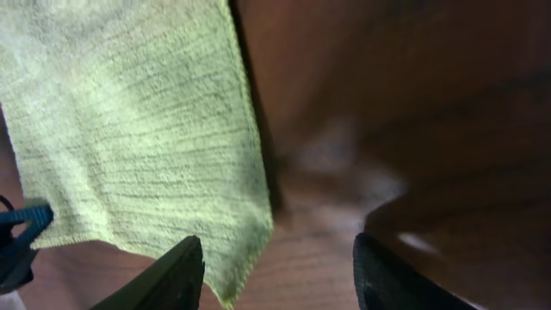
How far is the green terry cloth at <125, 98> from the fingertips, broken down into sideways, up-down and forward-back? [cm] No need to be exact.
left by 8, up by 4, forward by 7
